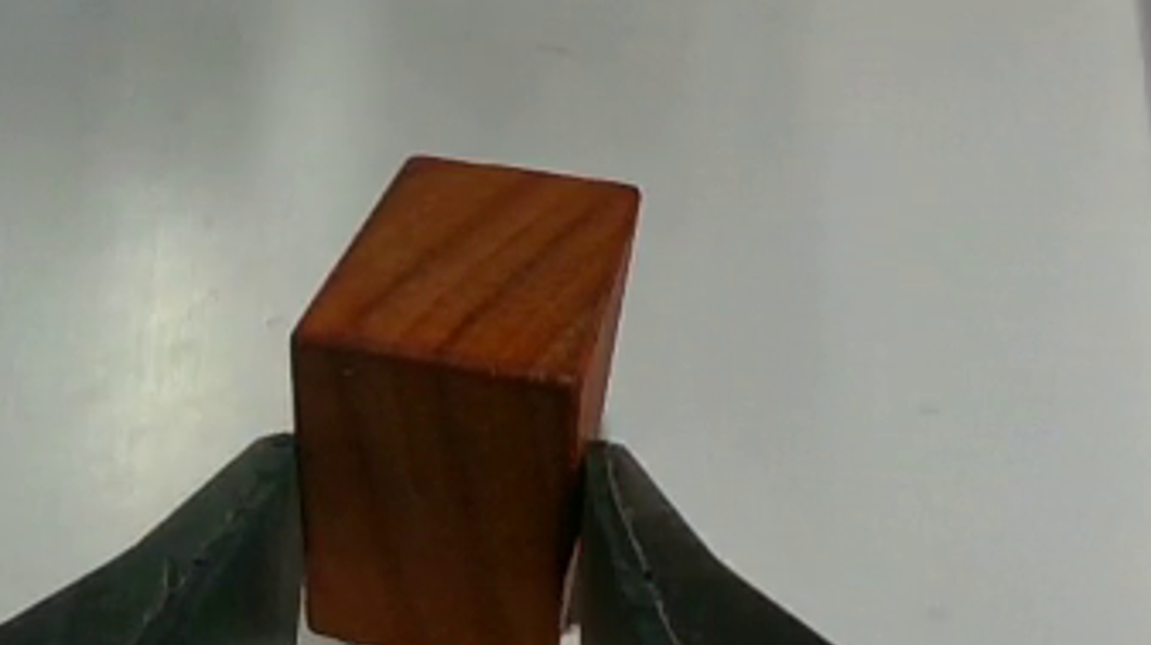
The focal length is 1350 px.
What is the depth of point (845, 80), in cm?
57.6
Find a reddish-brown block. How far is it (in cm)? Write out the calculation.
Location: (462, 397)
Opposite edges: (295, 380), (594, 434)
Size in pixels = √((594 − 295)² + (434 − 380)²) = 304 px
Actual size ≈ 3.1 cm
Distance = focal length × actual size / size in pixels = 1350 × 3.1 / 304 = 13.8 cm
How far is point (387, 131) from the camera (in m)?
0.49
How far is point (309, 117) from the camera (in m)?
0.48
